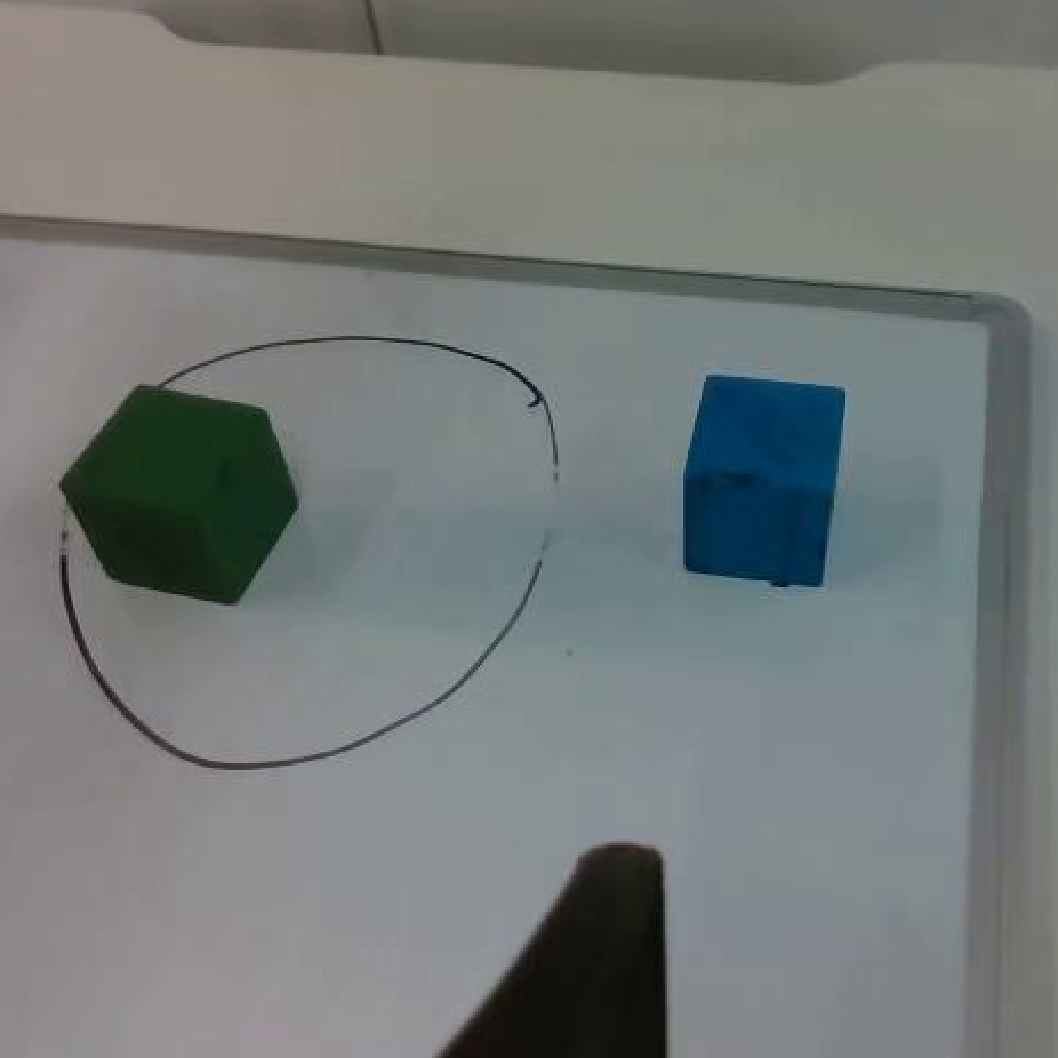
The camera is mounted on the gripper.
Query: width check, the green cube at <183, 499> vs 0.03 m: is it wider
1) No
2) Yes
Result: 2
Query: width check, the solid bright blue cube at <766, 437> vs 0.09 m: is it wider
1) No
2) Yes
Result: 1
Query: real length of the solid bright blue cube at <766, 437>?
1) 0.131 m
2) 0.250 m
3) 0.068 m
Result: 3
